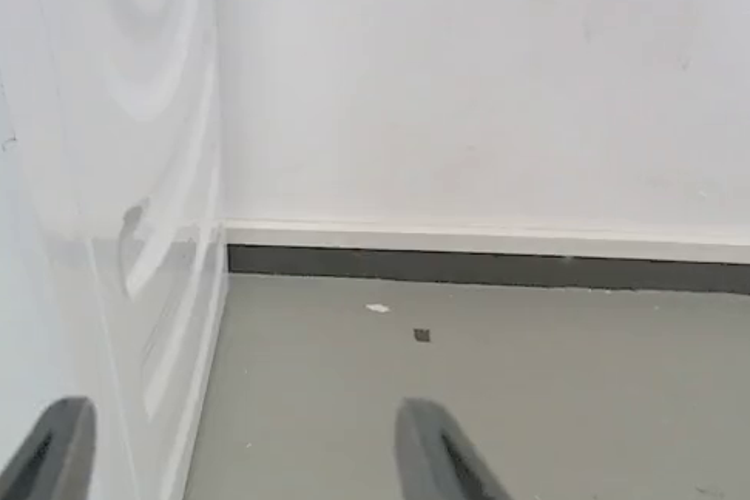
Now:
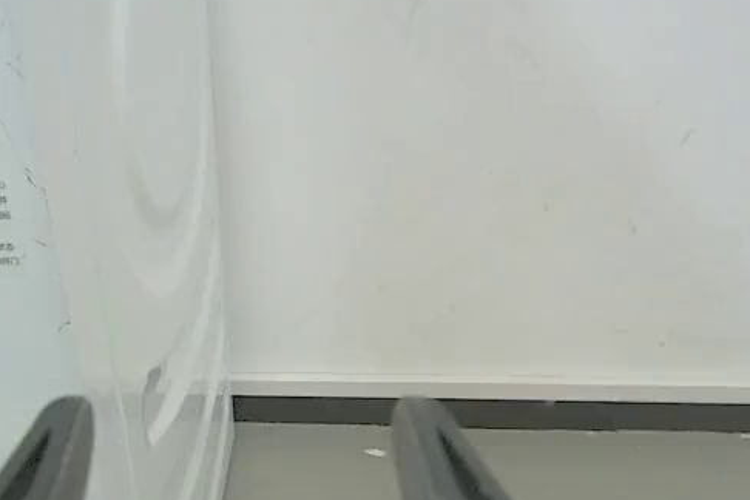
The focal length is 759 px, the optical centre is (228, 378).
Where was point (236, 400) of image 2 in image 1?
[232, 249]
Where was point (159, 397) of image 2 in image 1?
[139, 243]
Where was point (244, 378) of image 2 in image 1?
[242, 225]
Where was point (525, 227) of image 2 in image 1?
[562, 57]
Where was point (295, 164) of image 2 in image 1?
out of view
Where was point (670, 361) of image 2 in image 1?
[704, 217]
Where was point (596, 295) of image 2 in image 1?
[633, 139]
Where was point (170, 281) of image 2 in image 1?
[153, 104]
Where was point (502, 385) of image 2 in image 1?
[519, 238]
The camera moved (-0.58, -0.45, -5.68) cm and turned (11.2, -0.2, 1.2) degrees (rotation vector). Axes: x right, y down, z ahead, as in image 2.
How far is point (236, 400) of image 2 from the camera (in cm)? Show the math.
Same point in image 1: (232, 249)
Lens distortion: small
With the camera's turn undone = (232, 249) rotated by (-11.2, 0.2, -1.2) degrees = (233, 398)
Disparity in x = 233 - 236 = -3 px, too small to triangulate
Depth ≈ 96.4 cm
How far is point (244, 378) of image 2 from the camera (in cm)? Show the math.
Same point in image 1: (242, 225)
Lens distortion: small
With the camera's turn undone = (242, 225) rotated by (-11.2, 0.2, -1.2) degrees = (243, 375)
Disparity in y = 375 - 378 = -3 px, too small to triangulate
Depth ≈ 94.9 cm
